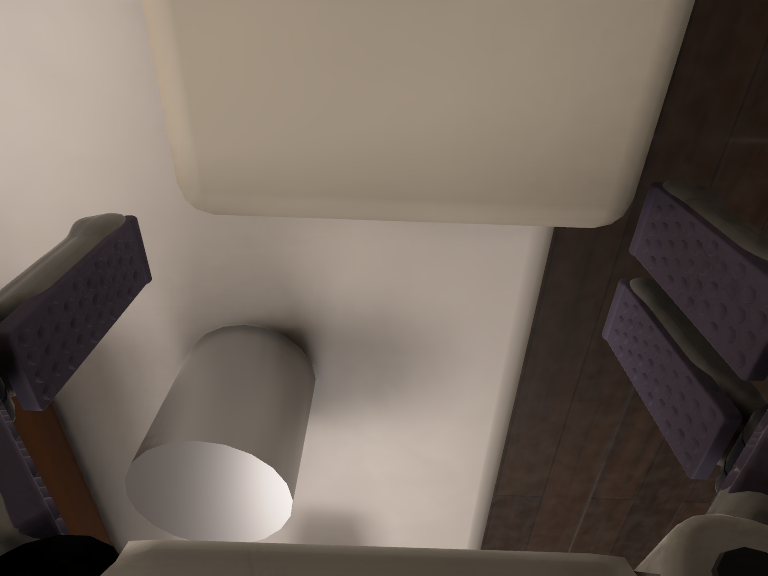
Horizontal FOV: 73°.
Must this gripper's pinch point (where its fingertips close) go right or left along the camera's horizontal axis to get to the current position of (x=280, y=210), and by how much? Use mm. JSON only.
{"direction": "left", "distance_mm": 22}

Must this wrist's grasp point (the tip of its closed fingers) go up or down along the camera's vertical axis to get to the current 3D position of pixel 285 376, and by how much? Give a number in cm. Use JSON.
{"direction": "down", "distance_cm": 4.2}

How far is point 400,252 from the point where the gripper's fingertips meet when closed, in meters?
0.06

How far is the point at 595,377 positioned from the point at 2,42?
1238 mm

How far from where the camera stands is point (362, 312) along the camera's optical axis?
0.20 m

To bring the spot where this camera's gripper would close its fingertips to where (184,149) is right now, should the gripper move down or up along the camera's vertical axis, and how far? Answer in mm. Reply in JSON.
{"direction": "up", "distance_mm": 20}

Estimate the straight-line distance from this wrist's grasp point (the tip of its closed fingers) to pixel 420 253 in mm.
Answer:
62

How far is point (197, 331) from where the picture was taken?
0.21m

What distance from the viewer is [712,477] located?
1.38 m

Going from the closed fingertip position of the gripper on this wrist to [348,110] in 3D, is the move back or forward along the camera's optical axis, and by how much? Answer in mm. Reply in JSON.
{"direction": "back", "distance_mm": 33}

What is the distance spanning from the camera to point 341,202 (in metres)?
0.11

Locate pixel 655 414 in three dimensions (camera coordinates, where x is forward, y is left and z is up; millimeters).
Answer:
(114, -60, -28)

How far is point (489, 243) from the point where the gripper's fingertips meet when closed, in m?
0.07

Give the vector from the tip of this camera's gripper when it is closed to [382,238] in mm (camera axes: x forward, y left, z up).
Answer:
(57, 1, 10)

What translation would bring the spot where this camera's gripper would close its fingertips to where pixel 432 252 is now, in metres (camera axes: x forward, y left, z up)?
(0.060, -0.018, 0.005)

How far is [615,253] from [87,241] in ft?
3.45

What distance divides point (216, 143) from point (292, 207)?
0.76 inches

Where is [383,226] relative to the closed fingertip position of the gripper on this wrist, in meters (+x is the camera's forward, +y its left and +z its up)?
(0.055, 0.000, 0.014)

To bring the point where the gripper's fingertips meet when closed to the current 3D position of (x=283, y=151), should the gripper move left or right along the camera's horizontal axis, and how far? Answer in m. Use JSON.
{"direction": "left", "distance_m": 0.020}

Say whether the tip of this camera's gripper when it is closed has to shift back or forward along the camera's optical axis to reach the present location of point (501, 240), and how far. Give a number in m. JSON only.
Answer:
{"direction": "forward", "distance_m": 0.057}
